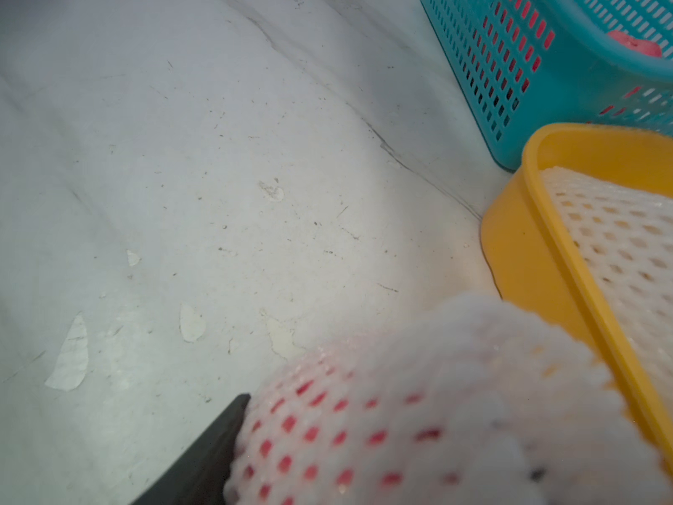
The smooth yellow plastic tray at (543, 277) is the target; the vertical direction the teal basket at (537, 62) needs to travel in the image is down.
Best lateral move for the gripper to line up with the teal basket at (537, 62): right.
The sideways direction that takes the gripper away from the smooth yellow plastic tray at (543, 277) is left.
